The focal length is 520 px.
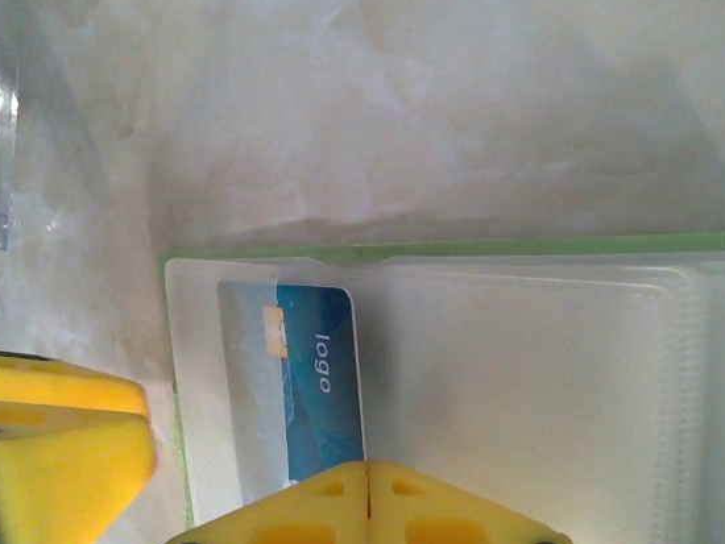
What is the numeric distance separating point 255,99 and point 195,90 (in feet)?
0.08

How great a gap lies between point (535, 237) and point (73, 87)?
0.18 metres

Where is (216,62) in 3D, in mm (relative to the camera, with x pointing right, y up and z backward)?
(-37, 53, -133)

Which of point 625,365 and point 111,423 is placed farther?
point 111,423

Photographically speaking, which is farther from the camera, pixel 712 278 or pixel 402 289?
pixel 402 289

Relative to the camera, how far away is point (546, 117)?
0.08 m

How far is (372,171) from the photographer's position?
10.6 centimetres

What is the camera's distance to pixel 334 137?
0.365 feet

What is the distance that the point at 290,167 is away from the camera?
121mm

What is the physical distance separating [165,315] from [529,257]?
12.4cm

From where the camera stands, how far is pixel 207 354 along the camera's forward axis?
0.15 meters

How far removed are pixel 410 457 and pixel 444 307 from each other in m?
0.04

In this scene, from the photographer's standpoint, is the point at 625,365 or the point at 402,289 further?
the point at 402,289

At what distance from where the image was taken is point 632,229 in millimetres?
77

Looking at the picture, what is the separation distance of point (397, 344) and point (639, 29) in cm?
6.7

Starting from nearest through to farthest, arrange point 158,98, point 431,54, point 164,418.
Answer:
1. point 431,54
2. point 158,98
3. point 164,418

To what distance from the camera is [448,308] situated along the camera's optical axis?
3.86 inches

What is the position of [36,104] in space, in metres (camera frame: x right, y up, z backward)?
(-0.132, 0.067, -0.210)

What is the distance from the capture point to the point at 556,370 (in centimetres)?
8.6

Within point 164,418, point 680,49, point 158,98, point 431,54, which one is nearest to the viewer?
point 680,49

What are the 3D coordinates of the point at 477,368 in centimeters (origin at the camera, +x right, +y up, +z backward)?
(2.1, -1.8, -9.6)

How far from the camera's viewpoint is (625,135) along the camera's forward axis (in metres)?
0.08

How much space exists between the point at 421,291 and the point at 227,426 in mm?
82
